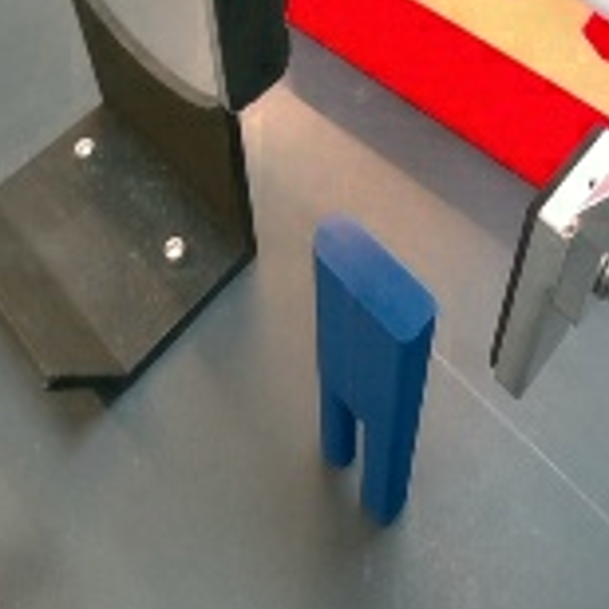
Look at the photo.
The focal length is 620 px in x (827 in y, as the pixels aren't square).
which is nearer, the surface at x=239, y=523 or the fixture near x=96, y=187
The surface at x=239, y=523.

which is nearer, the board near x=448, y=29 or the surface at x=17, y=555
The surface at x=17, y=555.

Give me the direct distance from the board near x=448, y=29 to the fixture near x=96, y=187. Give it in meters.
Approx. 0.188 m.

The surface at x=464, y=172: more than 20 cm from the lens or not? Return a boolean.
True

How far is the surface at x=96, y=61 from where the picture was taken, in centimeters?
Approx. 32.7 cm.

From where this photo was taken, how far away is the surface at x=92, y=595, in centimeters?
Approx. 23.7 cm.

